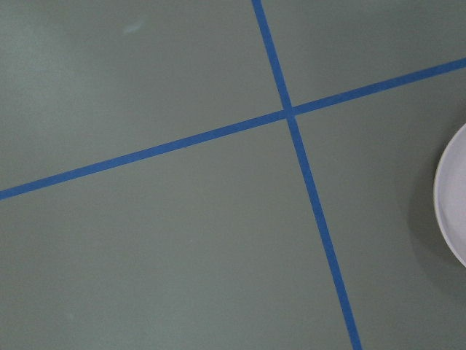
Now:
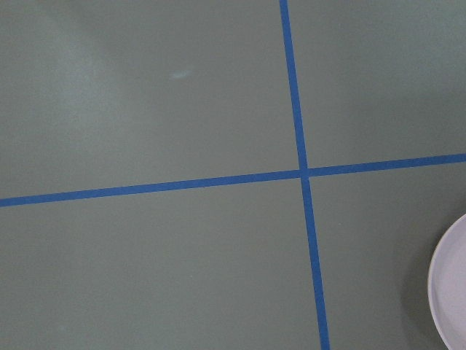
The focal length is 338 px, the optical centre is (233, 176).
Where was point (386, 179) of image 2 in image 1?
[376, 102]
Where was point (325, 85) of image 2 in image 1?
[296, 10]
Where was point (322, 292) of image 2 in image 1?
[327, 232]
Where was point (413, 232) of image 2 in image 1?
[412, 154]
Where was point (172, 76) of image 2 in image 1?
[126, 30]
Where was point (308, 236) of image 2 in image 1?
[304, 178]
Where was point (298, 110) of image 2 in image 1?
[271, 44]
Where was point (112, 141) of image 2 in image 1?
[76, 115]
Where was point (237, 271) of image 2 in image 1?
[237, 227]
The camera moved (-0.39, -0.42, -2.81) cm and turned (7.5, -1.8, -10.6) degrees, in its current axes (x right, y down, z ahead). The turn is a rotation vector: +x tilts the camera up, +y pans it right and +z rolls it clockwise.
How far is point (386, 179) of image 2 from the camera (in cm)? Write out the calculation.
Match in image 1: (376, 102)
Lens distortion: small
Corrected for the turn = (376, 102) rotated by (-7.5, 1.8, 10.6) degrees = (394, 175)
Disparity in x = 394 - 386 = 8 px, too small to triangulate
Estimated depth ~ 40.1 cm
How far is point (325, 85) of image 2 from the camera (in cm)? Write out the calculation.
Match in image 1: (296, 10)
Lens distortion: small
Corrected for the turn = (296, 10) rotated by (-7.5, 1.8, 10.6) degrees = (328, 75)
Disparity in y = 75 - 85 = -10 px
Pixels from centre = 75 - 176 = -101 px
Depth = (focal length * move down - pixels from centre * move ahead) / disparity = (338 * (-0.42) - (-101) * (-2.81)) / (-10) = (-141.96 - 283.81) / (-10) = -425.77 / (-10) = 42.6 cm
